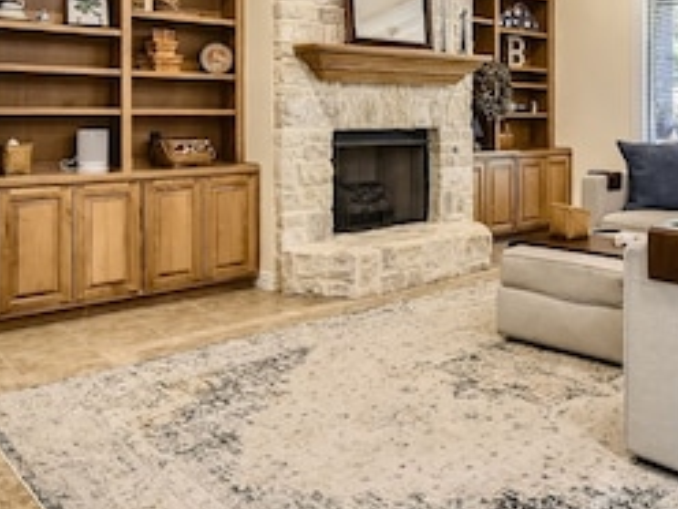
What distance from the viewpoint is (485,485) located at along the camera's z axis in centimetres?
239

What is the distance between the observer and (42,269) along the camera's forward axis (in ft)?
15.1

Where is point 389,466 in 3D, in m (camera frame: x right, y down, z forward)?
(0.20, 0.68, 2.58)

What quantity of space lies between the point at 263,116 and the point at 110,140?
3.14 feet

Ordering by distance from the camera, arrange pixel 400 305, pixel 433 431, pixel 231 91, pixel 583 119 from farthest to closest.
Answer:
pixel 583 119
pixel 231 91
pixel 400 305
pixel 433 431

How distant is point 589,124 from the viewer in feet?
22.1

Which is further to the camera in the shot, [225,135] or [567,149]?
[567,149]

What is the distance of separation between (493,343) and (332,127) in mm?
2103

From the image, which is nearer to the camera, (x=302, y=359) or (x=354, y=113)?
(x=302, y=359)

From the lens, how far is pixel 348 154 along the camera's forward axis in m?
5.46

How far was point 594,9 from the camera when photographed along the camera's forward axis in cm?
650

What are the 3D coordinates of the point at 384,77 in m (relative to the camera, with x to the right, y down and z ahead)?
(0.34, -1.30, 5.25)

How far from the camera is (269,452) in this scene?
9.10 feet

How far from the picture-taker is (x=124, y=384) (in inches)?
141

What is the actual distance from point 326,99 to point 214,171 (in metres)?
0.86

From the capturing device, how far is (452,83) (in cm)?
566

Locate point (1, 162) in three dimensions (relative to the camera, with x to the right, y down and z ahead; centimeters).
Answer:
(-190, -59, 480)

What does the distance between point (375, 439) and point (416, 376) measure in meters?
0.63

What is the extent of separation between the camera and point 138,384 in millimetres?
3561

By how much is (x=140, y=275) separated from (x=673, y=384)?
347 centimetres

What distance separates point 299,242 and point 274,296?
38 centimetres

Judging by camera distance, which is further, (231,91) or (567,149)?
(567,149)

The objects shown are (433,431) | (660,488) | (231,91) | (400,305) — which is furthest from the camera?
(231,91)
